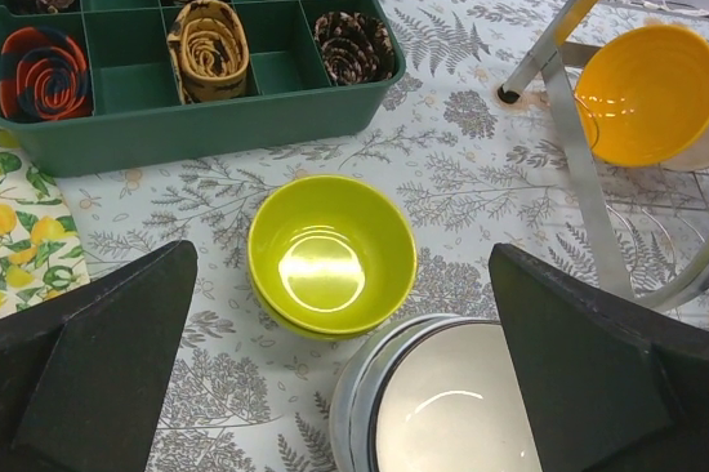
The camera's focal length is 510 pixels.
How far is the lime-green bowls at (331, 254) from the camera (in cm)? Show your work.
Actual span ~ 11.2 cm
Endpoints: (331, 176), (331, 338)
Span in the image = 338 - 176 = 162 px
Distance from the camera = focal length * actual span / span in the image = 510 * 11.2 / 162 = 35.3 cm
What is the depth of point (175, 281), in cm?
13.4
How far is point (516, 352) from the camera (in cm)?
12.9
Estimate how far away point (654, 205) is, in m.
0.516
